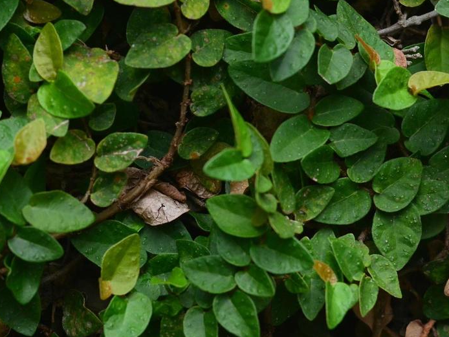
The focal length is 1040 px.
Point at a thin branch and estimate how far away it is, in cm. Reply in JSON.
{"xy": [407, 23], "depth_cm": 48.0}
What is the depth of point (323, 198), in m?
0.464
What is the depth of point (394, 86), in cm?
45.3
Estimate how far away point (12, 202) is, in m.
0.434
